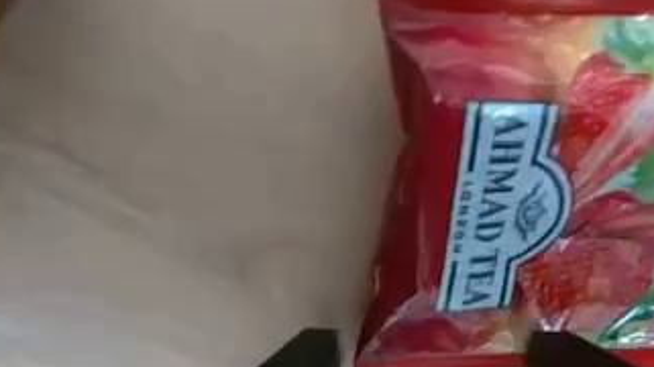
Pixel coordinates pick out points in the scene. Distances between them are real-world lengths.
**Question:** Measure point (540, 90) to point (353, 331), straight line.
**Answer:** 0.051 m.

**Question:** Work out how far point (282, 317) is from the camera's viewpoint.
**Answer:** 0.113 m.

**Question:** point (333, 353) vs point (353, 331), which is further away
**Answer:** Point (353, 331).

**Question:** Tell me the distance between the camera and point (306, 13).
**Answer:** 0.097 m.

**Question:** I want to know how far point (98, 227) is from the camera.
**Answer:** 0.106 m.

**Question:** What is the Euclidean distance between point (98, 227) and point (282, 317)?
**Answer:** 0.033 m.

